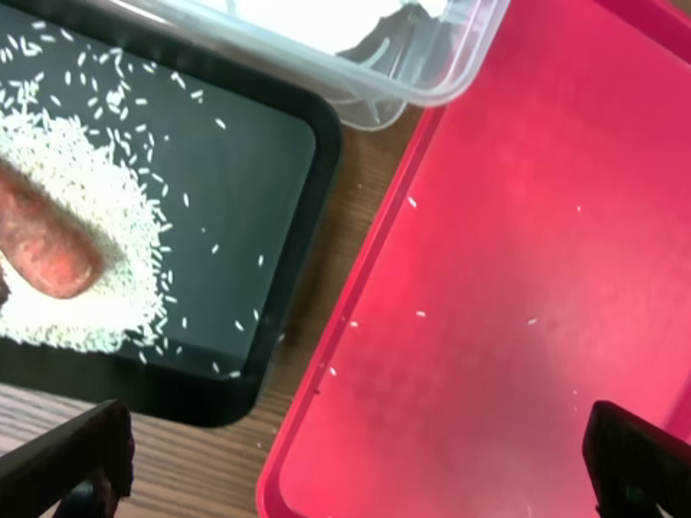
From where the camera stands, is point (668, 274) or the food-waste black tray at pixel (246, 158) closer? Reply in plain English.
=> Of point (668, 274) and the food-waste black tray at pixel (246, 158), the camera is closer to the food-waste black tray at pixel (246, 158).
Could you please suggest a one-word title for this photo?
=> Grains
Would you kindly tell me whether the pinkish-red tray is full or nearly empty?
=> The pinkish-red tray is nearly empty, with only a few small white bits on it.
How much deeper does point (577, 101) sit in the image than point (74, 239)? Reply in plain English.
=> Taking point (74, 239) as the reference, point (577, 101) is farther away by 0.055 metres.
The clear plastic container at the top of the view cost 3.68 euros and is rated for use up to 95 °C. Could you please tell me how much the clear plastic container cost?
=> The clear plastic container cost 3.68 euros.
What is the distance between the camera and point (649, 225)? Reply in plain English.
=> Point (649, 225) appears at a camera distance of 0.314 metres.
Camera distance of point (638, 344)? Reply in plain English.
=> Point (638, 344) appears at a camera distance of 0.334 metres.
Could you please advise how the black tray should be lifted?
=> Please keep it level and lift it slowly so that its loose contents don't spill.
